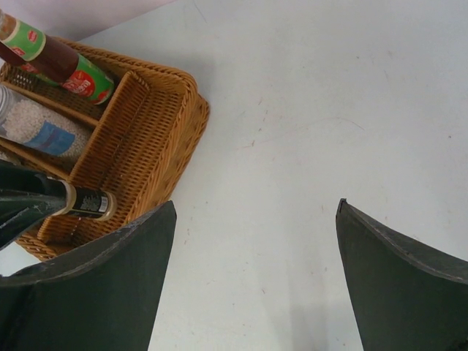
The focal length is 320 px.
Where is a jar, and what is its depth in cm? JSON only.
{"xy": [2, 112], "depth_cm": 36.7}
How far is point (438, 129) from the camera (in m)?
0.353
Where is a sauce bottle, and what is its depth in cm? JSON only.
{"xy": [53, 58], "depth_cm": 40.7}
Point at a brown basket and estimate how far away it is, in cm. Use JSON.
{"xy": [148, 127], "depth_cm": 47.7}
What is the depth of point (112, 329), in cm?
8.4
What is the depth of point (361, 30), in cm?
41.8
